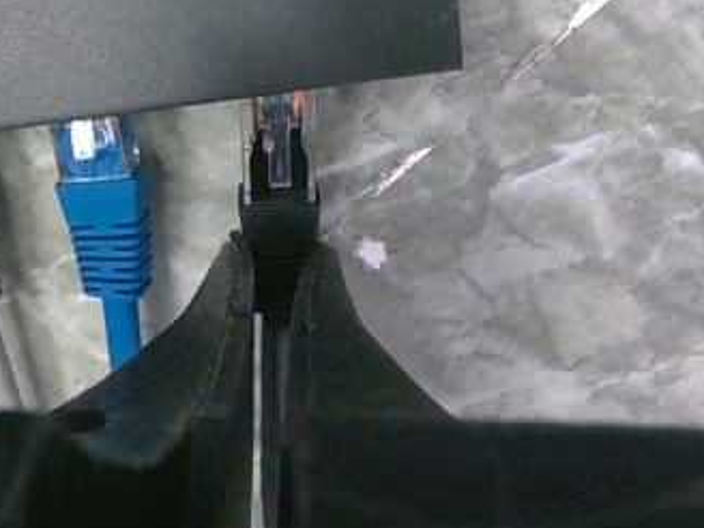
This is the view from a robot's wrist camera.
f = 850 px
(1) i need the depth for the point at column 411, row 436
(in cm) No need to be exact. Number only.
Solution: 3
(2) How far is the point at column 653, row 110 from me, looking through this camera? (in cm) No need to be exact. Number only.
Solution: 14
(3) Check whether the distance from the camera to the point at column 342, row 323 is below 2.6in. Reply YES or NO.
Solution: NO
